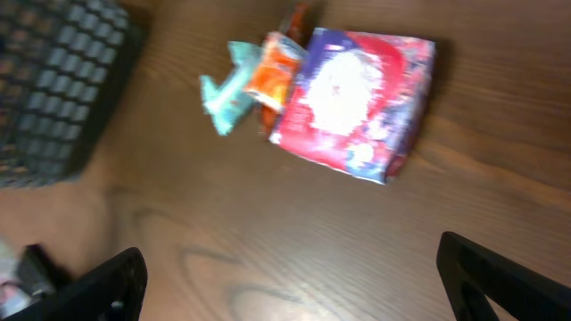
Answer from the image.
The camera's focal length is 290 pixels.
**Question:** How far across, left or right, is the teal packet at column 227, row 102 from the jaws?
**Answer:** 7.0 cm left, approximately.

**Question:** How far forward along the approach axis does the teal packet at column 227, row 102 sit relative to the gripper's fingertips?
**Answer:** Still 27.6 cm.

